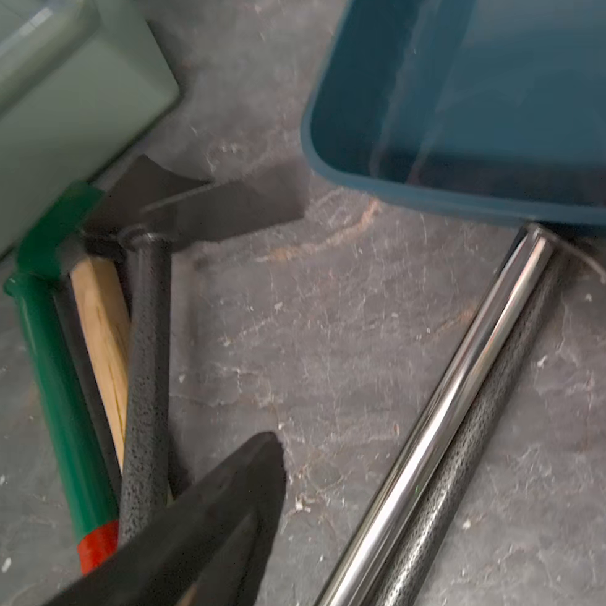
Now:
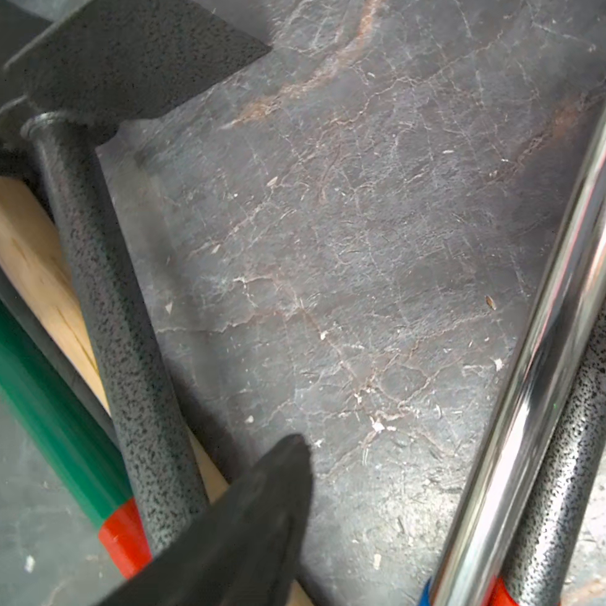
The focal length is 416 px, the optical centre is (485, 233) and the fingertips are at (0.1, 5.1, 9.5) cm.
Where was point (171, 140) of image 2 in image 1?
[221, 259]
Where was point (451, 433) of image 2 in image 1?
[347, 523]
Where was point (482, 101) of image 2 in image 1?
[423, 287]
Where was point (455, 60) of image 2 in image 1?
[413, 255]
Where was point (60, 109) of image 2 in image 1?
[161, 232]
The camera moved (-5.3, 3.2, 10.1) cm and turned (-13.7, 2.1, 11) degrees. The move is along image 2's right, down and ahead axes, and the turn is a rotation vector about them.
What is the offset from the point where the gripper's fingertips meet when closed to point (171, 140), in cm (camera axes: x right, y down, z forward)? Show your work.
Same point in image 1: (221, 259)
Lens distortion: small, but non-square pixels can throw off triangulation
Depth ~ 24.0 cm
Right of the camera ~ -18.1 cm
Down from the camera ~ -5.0 cm
Offset = (right, down, depth) - fingertips = (-18.1, -5.0, 24.0) - (0.1, 5.1, 9.5) = (-18.2, -10.1, 14.5) cm
Between the fingers? no
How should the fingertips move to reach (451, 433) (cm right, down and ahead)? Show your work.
Same point in image 1: (347, 523)
Lens distortion: small, but non-square pixels can throw off triangulation
Depth ~ 18.6 cm
Right of the camera ~ -1.5 cm
Down from the camera ~ 8.4 cm
Offset = (right, down, depth) - fingertips = (-1.5, 8.4, 18.6) - (0.1, 5.1, 9.5) = (-1.6, 3.3, 9.1) cm
Between the fingers? no
